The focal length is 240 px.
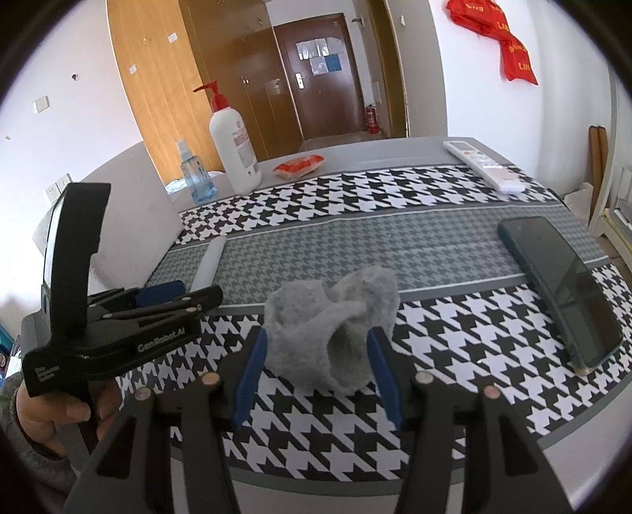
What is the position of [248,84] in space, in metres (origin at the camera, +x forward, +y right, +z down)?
(1.489, -0.550, -1.503)

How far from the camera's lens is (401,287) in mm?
165

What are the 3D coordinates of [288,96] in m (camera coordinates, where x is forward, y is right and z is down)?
(2.687, -0.379, -2.353)

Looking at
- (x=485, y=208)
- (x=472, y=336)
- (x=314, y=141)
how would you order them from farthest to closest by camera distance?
(x=314, y=141) → (x=485, y=208) → (x=472, y=336)

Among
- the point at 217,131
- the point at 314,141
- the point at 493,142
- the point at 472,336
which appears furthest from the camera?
the point at 314,141

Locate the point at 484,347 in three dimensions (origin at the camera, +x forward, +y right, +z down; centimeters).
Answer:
(11.6, 10.2, 4.8)

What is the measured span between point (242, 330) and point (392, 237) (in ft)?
0.48

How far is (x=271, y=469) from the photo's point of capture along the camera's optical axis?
95mm

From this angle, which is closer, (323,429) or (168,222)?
(323,429)

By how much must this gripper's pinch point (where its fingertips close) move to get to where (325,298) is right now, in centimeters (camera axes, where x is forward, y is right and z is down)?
(2.1, 0.4, -1.8)

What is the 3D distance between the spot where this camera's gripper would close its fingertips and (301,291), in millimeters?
34

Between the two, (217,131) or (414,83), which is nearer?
(217,131)

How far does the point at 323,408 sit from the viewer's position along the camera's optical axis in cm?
11.7

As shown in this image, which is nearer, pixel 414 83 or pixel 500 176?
pixel 500 176

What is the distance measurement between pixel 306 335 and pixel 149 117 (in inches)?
66.15

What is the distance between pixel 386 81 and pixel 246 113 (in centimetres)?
146.7

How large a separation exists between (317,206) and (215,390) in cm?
23.8

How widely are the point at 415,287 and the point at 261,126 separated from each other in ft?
6.78

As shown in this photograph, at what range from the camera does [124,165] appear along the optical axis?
203 mm

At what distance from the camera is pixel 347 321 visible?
13.1 centimetres

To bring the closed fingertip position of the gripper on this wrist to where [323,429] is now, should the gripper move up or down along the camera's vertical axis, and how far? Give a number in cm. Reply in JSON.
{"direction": "down", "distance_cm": 4.9}

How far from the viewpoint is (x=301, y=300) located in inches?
5.89

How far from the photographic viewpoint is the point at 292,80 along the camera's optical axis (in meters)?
2.65

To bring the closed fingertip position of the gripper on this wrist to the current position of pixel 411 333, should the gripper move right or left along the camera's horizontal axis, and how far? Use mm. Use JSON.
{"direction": "right", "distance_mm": 58}

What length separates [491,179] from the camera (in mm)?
223

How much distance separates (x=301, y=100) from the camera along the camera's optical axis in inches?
113.40

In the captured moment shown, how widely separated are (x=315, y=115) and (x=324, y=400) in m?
3.72
